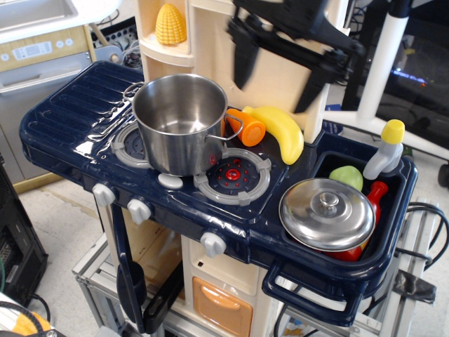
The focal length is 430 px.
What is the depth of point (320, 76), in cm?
31.8
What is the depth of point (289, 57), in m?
0.329
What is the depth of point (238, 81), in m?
0.352
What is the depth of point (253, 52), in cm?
34.0
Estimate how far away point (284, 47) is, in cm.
32.5
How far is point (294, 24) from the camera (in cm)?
30.3
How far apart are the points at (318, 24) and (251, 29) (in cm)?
4.9
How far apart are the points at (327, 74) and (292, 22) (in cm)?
4.5
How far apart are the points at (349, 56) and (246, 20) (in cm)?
8.2
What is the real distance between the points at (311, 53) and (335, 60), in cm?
2.0
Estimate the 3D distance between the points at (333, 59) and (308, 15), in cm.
3.9
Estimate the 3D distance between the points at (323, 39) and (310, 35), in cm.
1.0
